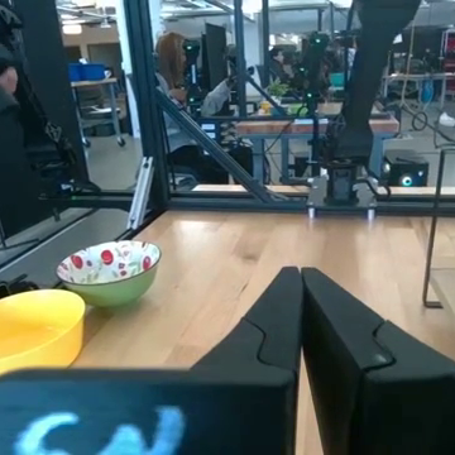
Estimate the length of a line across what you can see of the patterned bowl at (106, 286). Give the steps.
Physical size ≈ 13.1 cm
Opposite edges: (57, 274), (154, 274)
Size in pixels = 154 - 57 = 97 px
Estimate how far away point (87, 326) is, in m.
0.506
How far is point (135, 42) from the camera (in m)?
0.845
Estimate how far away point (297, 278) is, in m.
0.100
